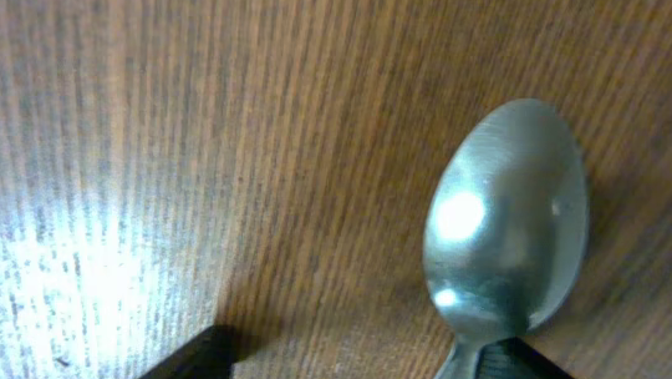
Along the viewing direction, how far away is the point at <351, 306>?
Approximately 9.2 cm.
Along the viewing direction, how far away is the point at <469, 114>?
Approximately 7.5 cm.
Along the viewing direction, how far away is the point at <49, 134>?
Approximately 7.8 cm.
